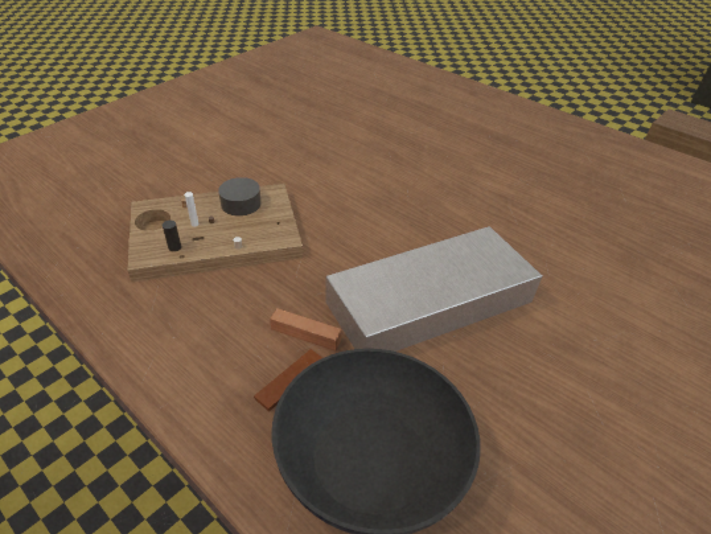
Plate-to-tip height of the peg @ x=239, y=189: 2.2cm
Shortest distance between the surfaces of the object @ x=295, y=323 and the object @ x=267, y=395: 1.0cm
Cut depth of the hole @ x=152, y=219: 1.7cm
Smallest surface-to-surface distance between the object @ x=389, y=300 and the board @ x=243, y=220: 7.6cm
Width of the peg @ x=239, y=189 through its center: 5.0cm
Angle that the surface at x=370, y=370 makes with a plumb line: 29 degrees
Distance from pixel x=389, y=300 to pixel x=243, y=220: 22.2cm
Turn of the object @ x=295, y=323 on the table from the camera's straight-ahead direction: 72 degrees
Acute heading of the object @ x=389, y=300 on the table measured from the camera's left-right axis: 27 degrees
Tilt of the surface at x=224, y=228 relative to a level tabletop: 0 degrees
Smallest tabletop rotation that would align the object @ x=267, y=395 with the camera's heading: 38 degrees
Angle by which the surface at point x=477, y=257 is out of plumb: 90 degrees
